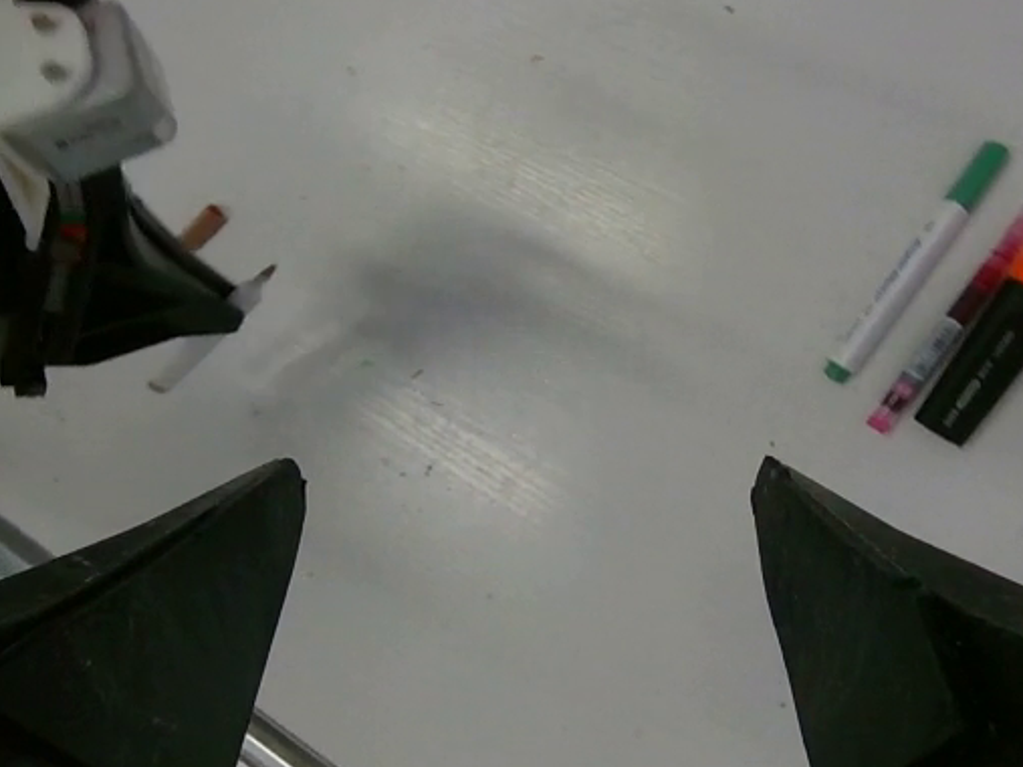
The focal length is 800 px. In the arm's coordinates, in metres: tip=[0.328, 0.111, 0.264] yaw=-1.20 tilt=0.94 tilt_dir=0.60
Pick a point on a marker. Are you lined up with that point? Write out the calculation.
Marker: at (921, 259)
Going straight down, the gripper lands at: (700, 431)
Error right in the picture ≈ 0.099 m
Error up in the picture ≈ 0.078 m
Picture right, in the arm's axes = (cos(yaw), sin(yaw)) = (cos(-1.20), sin(-1.20)) = (0.362, -0.932)
Picture up, in the arm's axes = (-sin(yaw), cos(yaw)) = (0.932, 0.362)
Move = error right × picture right + error up × picture up = 0.099 × (0.362, -0.932) + 0.078 × (0.932, 0.362) = (0.109, -0.064) m
Target = tip + move = (0.328, 0.111) + (0.109, -0.064) = (0.437, 0.047) m
Length of the move = √(0.109² + (-0.064)²) = 0.126 m
Lined up (within 0.02 m)? 0.126 ≥ 0.02, so no
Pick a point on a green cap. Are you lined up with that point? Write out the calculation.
Green cap: at (991, 158)
Going straight down, the gripper lands at: (700, 431)
Error right in the picture ≈ 0.128 m
Error up in the picture ≈ 0.121 m
Picture right, in the arm's axes = (cos(yaw), sin(yaw)) = (cos(-1.20), sin(-1.20)) = (0.362, -0.932)
Picture up, in the arm's axes = (-sin(yaw), cos(yaw)) = (0.932, 0.362)
Move = error right × picture right + error up × picture up = 0.128 × (0.362, -0.932) + 0.121 × (0.932, 0.362) = (0.159, -0.075) m
Target = tip + move = (0.328, 0.111) + (0.159, -0.075) = (0.487, 0.036) m
Length of the move = √(0.159² + (-0.075)²) = 0.176 m
Lined up (within 0.02 m)? 0.176 ≥ 0.02, so no
